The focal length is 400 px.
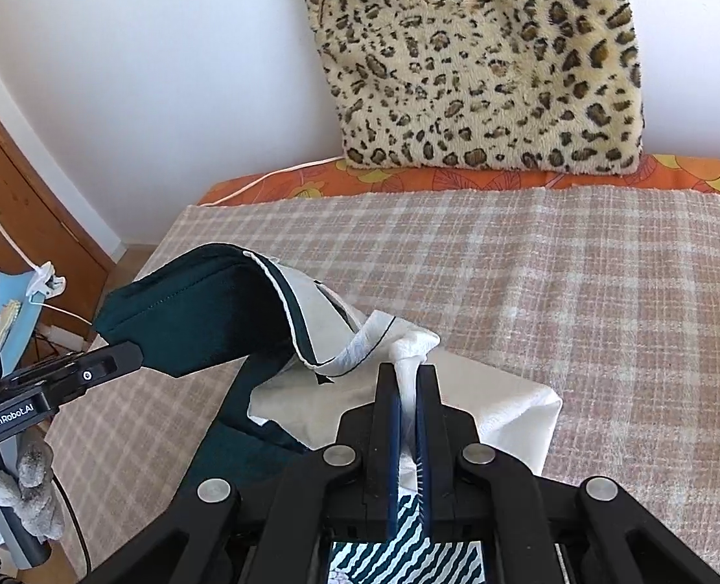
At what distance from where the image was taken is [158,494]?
0.909ft

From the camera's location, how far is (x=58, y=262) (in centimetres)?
134.5

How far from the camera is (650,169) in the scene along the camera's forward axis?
314 millimetres

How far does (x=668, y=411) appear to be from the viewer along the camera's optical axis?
0.19 meters

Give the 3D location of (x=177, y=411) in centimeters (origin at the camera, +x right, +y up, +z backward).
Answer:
(-17.1, -11.2, -33.5)

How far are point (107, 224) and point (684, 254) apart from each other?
182.8 cm

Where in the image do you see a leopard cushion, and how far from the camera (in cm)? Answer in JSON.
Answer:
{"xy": [481, 28], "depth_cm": 32.7}

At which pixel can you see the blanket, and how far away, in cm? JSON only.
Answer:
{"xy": [624, 287], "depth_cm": 24.8}

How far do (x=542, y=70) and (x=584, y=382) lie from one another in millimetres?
292

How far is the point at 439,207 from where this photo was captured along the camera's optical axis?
391mm

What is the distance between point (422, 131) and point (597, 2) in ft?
0.79

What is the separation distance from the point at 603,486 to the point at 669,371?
0.21 meters

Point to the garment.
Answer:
(203,313)

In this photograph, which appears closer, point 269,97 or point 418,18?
point 418,18

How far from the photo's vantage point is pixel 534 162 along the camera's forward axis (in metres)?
0.36

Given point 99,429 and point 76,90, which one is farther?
point 76,90

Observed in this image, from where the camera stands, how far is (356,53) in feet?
1.34

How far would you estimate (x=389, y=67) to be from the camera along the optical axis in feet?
1.32

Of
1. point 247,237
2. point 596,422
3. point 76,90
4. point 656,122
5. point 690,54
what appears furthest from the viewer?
point 76,90

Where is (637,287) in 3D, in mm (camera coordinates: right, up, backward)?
(201, 1, -242)
